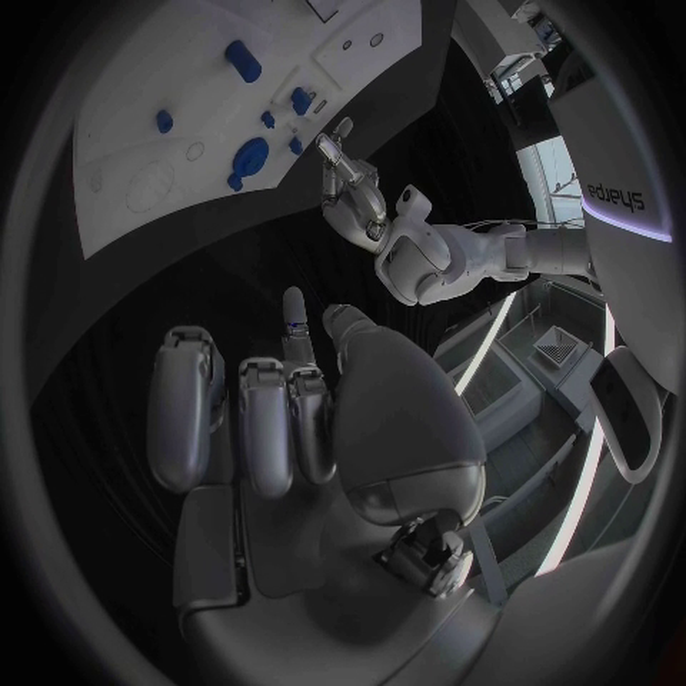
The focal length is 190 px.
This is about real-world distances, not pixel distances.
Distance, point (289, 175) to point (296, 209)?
259 mm.
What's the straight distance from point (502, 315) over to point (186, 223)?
2396 mm.
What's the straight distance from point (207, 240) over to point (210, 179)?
173 mm.
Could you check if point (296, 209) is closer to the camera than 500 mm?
No.
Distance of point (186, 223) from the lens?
241 mm.
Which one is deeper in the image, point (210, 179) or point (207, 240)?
Point (207, 240).
